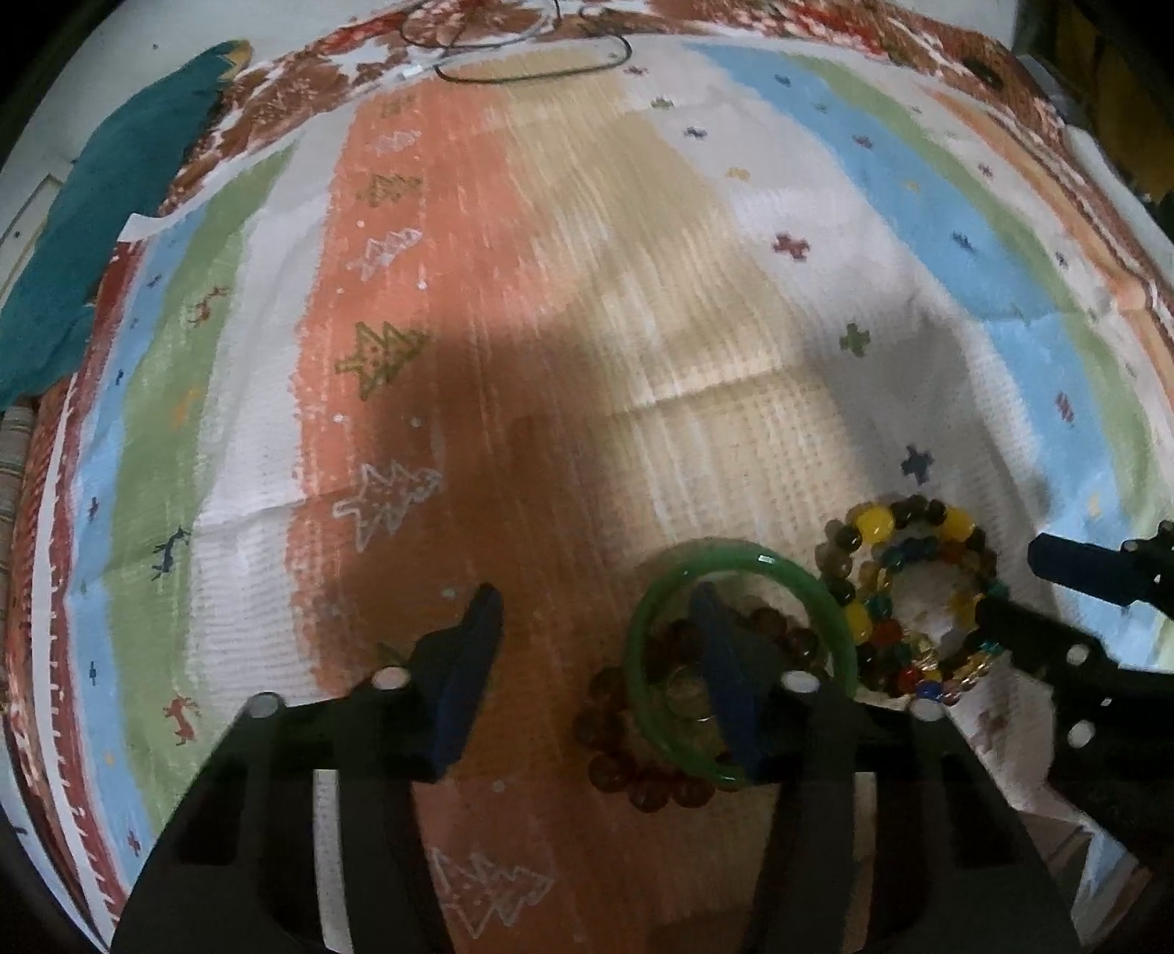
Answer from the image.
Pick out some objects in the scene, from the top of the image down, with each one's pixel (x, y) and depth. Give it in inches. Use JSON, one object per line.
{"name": "green jade bangle", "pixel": [826, 618], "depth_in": 4.9}
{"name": "multicolored bead bracelet", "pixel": [894, 660], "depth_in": 4.5}

